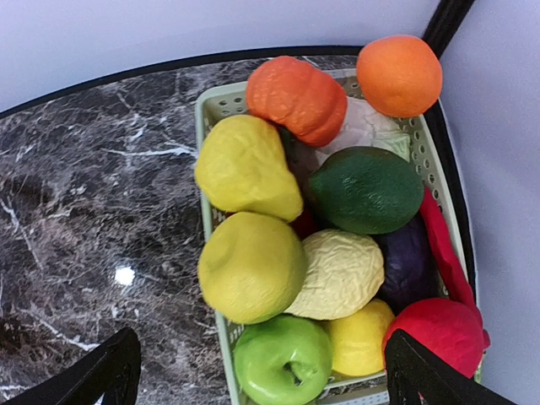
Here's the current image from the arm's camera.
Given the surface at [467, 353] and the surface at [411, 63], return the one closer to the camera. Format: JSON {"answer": "surface at [467, 353]"}
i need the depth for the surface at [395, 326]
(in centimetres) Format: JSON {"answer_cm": 17.9}
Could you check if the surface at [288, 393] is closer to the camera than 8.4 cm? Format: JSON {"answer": false}
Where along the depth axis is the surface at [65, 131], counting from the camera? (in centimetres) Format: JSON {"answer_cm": 35.8}
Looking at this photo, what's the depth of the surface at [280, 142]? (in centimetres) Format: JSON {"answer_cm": 21.2}
